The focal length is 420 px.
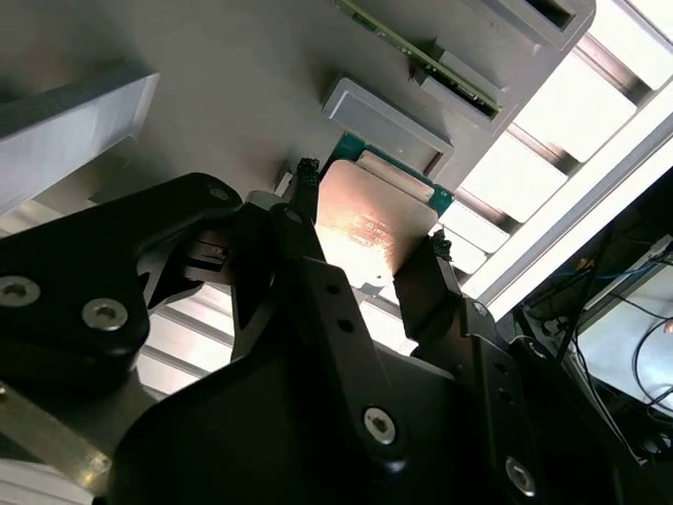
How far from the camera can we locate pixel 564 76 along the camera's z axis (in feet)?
0.58

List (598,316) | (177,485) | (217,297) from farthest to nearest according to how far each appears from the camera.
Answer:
(598,316), (217,297), (177,485)

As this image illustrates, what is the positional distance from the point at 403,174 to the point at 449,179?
62mm

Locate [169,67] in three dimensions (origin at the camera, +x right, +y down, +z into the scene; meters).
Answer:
(-0.070, -0.078, 0.176)

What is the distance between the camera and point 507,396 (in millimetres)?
83

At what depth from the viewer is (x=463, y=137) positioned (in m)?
0.19

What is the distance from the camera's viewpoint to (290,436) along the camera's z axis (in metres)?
0.06

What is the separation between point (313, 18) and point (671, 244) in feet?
3.36

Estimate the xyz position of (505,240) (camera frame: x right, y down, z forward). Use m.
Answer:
(0.092, -0.006, 0.224)

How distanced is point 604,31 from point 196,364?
289 millimetres

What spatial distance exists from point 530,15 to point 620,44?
61 millimetres

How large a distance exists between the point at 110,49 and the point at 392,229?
0.14m

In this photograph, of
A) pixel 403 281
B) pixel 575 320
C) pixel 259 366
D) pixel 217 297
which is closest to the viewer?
pixel 259 366

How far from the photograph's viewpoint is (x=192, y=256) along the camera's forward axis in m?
0.11

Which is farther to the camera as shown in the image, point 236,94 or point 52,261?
point 236,94

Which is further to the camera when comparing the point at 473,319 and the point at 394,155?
the point at 394,155

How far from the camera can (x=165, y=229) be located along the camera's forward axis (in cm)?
9.1

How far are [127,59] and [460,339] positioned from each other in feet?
0.57

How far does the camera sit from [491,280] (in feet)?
0.78

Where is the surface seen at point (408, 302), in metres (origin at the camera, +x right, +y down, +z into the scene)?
(0.025, 0.018, 0.143)

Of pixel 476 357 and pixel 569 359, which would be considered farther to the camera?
pixel 569 359

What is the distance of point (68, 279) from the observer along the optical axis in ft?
0.23

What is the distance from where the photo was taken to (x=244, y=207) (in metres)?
0.12
